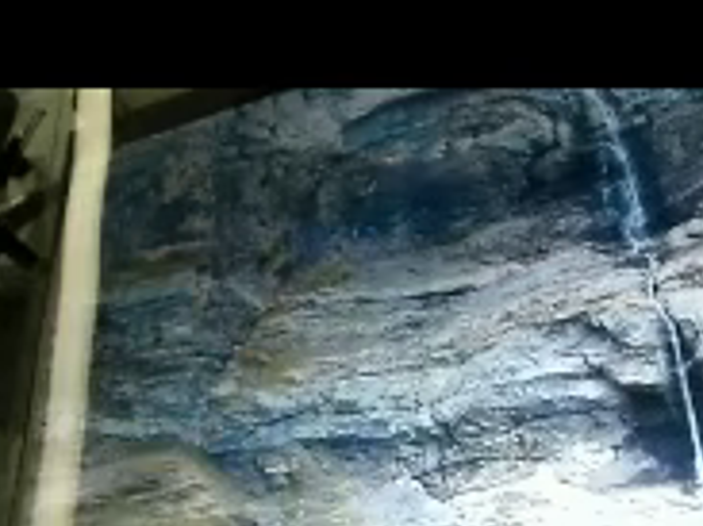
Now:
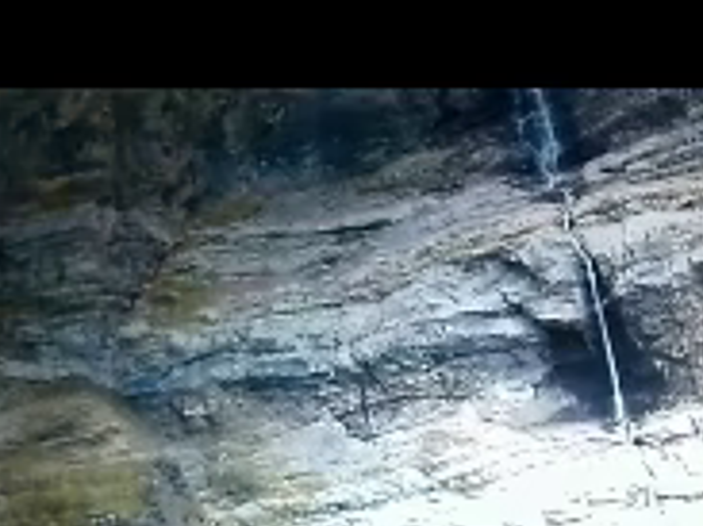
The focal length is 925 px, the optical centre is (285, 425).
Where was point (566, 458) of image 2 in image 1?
[644, 521]
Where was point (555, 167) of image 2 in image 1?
[639, 232]
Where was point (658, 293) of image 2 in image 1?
out of view
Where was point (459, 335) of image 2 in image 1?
[538, 397]
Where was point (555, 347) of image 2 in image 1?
[635, 409]
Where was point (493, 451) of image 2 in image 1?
[569, 512]
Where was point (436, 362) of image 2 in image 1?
[515, 424]
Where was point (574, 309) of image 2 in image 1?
[655, 371]
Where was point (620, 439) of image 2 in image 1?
[700, 503]
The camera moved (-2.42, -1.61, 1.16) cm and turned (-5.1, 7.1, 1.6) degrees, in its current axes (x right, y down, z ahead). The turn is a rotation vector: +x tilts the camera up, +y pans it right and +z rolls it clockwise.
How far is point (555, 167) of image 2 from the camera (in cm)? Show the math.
Match in image 1: (639, 232)
Lens distortion: small
Corrected for the turn = (639, 232) rotated by (5.1, -7.1, -1.6) degrees = (513, 145)
Shift in x = 513 − 555 = -42 px
Pixels from centre = 513 − 285 = 228 px
Depth = (focal length × move right − pixels from centre × move ahead) / shift = (925 × (-2.42) − 228 × 1.16) / (-42) = (-2238.5 − 264.48) / (-42) = -2502.98 / (-42) = 59.6 cm
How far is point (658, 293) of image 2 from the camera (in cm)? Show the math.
Match in image 1: out of view, so can't triangulate
Estimated depth ≈ 54.1 cm
